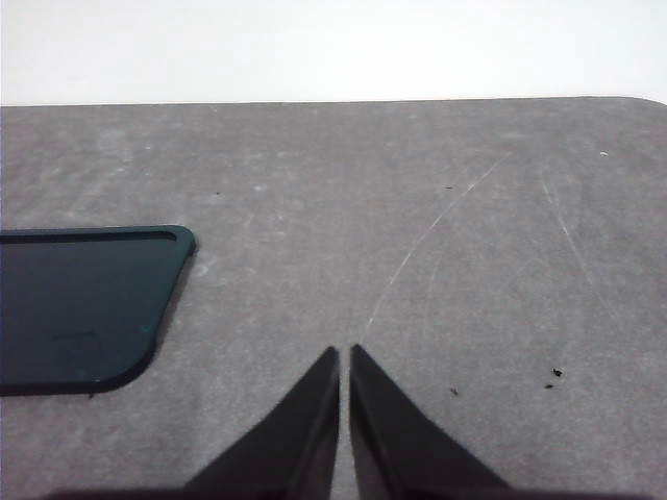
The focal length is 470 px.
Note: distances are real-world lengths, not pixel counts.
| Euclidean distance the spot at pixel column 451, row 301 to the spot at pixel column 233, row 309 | 14 cm |
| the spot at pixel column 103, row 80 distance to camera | 65 cm |
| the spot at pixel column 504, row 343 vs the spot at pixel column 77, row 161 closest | the spot at pixel column 504, row 343 |
